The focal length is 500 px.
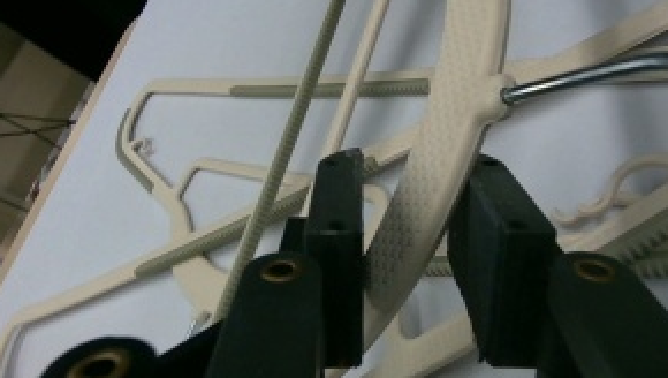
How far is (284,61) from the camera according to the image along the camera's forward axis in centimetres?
29.9

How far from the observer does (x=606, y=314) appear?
6.0 centimetres

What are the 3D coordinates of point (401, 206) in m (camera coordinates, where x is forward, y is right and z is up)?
(0.095, 0.013, -0.003)

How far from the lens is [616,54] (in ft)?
0.509

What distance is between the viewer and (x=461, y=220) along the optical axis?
9.4cm

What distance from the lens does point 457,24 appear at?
96 mm

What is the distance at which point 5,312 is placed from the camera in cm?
37.1

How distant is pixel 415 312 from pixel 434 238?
0.079 meters

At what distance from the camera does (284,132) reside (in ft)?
0.820

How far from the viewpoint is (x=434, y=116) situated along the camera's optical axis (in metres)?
0.095

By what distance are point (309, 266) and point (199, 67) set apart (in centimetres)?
33.0

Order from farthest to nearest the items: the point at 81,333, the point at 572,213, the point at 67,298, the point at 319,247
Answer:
the point at 67,298 → the point at 81,333 → the point at 572,213 → the point at 319,247

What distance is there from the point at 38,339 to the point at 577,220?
0.315 metres

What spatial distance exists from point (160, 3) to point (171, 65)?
152 mm

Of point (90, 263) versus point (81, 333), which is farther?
point (90, 263)

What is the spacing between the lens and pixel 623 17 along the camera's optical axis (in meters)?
0.166

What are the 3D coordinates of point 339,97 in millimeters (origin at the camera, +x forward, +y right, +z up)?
(247, 3, 45)

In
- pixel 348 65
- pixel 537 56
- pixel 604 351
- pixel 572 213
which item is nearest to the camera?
pixel 604 351

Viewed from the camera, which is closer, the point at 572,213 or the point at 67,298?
the point at 572,213

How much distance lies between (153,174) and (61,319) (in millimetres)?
100

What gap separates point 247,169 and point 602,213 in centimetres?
17.6

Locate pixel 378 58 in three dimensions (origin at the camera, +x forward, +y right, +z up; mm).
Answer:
(242, 22, 64)

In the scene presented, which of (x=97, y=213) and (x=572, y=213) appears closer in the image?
(x=572, y=213)
